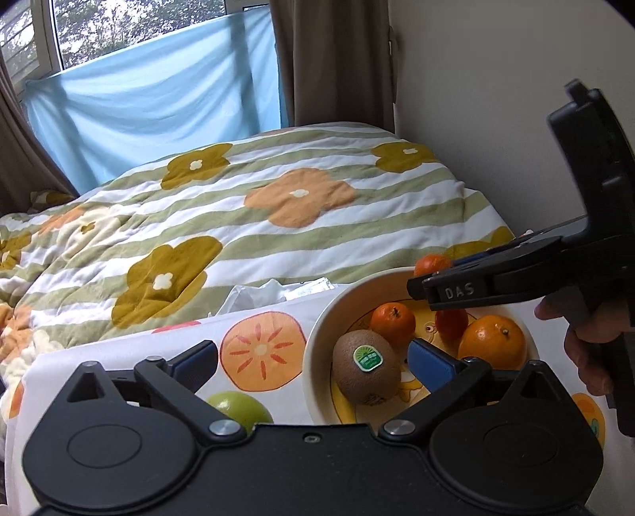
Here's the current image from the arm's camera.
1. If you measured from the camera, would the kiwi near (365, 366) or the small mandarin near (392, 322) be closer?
The kiwi
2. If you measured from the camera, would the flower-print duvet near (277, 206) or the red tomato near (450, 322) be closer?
The red tomato
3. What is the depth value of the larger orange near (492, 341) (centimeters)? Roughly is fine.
19 cm
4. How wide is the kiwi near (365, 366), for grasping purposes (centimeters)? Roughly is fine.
5 cm
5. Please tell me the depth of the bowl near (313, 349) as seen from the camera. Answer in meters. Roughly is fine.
0.22 m
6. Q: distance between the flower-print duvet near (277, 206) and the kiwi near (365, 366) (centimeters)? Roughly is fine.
60 cm
